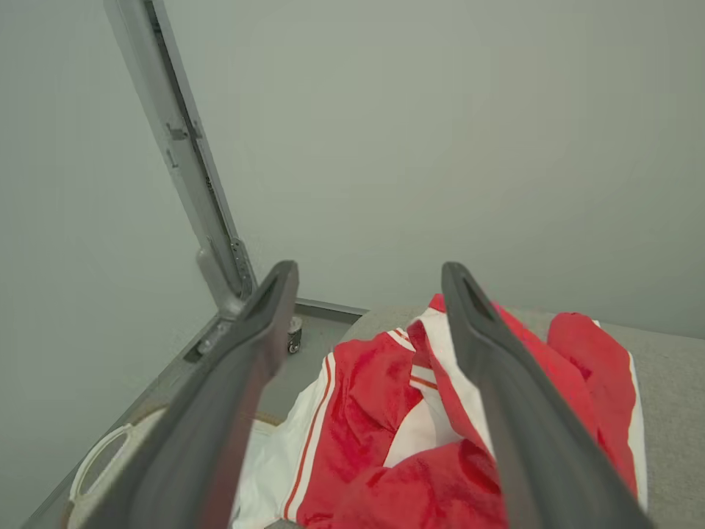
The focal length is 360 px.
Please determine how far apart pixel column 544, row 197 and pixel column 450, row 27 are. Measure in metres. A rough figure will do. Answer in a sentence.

The real-world distance between pixel column 544, row 197 and pixel column 450, row 27 is approximately 0.28 metres.

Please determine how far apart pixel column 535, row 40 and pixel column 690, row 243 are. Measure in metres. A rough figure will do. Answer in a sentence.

The real-world distance between pixel column 535, row 40 and pixel column 690, row 243 is approximately 0.37 metres.

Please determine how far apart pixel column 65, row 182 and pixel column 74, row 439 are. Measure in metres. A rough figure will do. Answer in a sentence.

The real-world distance between pixel column 65, row 182 and pixel column 74, row 439 is approximately 0.41 metres.

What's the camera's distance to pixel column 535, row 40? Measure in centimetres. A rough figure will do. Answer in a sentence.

Pixel column 535, row 40 sits 43 centimetres from the camera.

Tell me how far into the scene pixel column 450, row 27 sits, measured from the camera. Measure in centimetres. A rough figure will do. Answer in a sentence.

The distance from the camera to pixel column 450, row 27 is 46 centimetres.

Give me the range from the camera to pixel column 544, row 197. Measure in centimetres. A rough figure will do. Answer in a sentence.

The distance between the lens and pixel column 544, row 197 is 54 centimetres.

